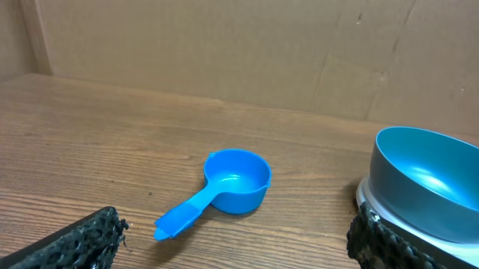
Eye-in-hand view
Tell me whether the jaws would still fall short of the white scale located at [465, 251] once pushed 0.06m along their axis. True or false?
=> True
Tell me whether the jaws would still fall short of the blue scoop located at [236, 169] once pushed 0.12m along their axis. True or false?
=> True
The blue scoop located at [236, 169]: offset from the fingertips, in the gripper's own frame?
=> Using the gripper's own axes, the move from the fingertips to the blue scoop located at [236, 169] is 0.005m to the left, 0.126m down and 0.222m forward.
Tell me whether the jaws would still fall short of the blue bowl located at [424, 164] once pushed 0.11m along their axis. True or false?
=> True
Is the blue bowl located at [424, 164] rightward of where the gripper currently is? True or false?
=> True
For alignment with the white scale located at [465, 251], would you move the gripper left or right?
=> Right, no doubt.
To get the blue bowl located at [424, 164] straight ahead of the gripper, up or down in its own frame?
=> In gripper coordinates, pointing straight at the blue bowl located at [424, 164] requires the gripper to move down.
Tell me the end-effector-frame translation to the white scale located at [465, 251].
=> Go 0.240m to the right, 0.153m down and 0.106m forward.
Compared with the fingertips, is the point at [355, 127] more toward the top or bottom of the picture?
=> The point at [355, 127] is nearer the top of the picture than the fingertips.
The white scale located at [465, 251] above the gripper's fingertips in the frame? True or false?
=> False.
